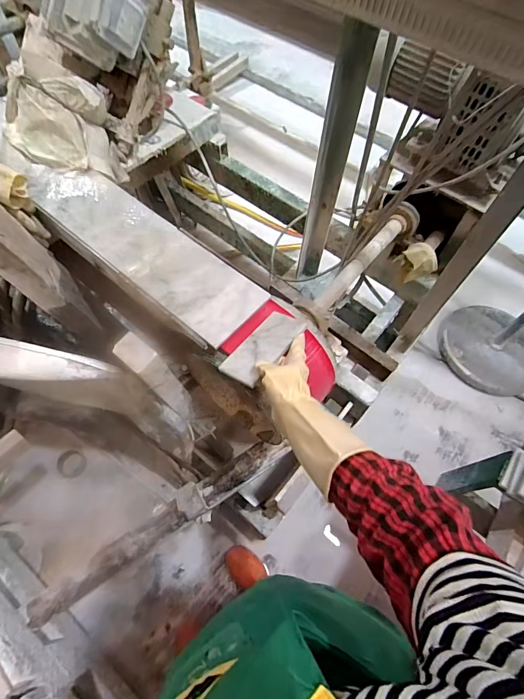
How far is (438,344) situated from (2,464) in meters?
1.505

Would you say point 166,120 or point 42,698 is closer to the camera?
point 42,698

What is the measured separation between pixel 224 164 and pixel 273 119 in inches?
53.24

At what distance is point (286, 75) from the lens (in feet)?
7.861

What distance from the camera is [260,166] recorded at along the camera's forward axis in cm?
204.2

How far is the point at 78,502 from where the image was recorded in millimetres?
1231

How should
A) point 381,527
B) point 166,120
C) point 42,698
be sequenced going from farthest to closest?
point 166,120 > point 42,698 > point 381,527

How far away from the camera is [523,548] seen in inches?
23.93

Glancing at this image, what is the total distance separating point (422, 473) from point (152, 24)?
149.4 cm

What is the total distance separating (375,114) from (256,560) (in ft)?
3.995

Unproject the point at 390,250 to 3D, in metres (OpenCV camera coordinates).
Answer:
(0.377, -0.288, 1.080)

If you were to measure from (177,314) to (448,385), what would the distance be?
47.38 inches

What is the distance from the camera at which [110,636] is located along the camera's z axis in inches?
39.58

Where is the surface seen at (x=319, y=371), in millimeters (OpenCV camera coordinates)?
(112, 44, 725)

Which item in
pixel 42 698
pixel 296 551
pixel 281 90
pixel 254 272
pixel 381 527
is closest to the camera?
pixel 381 527

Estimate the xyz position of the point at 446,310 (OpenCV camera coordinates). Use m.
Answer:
(0.764, -0.162, 1.534)

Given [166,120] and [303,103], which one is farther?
[303,103]

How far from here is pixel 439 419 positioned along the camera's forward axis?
140.4 cm

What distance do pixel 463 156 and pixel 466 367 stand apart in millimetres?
879

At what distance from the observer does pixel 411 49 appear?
0.809m

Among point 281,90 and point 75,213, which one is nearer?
point 75,213

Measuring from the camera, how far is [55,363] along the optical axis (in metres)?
0.719

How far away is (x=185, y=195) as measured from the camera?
1634 mm
